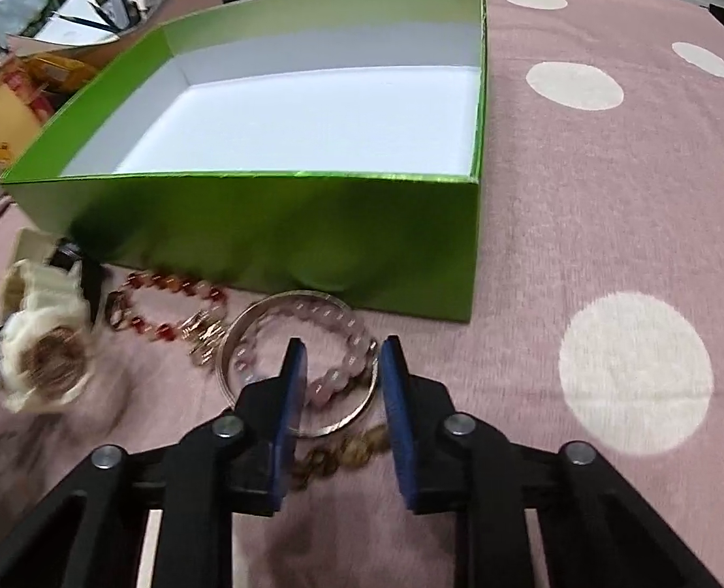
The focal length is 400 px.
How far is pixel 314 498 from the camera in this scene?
0.129 m

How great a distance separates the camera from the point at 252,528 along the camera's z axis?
125 mm

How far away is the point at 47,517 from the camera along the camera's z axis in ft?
0.152

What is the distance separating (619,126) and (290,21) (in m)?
0.243

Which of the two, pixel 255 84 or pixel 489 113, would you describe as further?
pixel 255 84

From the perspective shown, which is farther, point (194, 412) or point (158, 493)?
point (194, 412)

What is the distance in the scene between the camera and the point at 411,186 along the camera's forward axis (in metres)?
0.098

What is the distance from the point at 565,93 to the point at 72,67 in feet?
1.700

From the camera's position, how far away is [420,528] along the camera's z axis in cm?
11.8

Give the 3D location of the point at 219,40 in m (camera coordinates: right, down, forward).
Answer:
(-0.118, -0.207, 0.269)

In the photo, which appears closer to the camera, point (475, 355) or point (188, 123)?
point (475, 355)

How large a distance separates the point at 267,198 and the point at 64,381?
0.359 ft

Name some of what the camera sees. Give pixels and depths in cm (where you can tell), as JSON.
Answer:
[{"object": "brown bead bracelet", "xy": [343, 457]}, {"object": "watch", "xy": [43, 352], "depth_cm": 11.3}, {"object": "silver bangle", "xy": [245, 339]}, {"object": "pink bead bracelet", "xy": [330, 382]}]

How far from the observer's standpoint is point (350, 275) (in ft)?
0.472

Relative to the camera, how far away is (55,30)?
27.5 centimetres

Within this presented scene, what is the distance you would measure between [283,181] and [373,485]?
0.104m

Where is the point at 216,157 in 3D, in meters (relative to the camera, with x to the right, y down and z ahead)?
(-0.097, -0.089, 0.244)

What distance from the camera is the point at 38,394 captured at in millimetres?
112
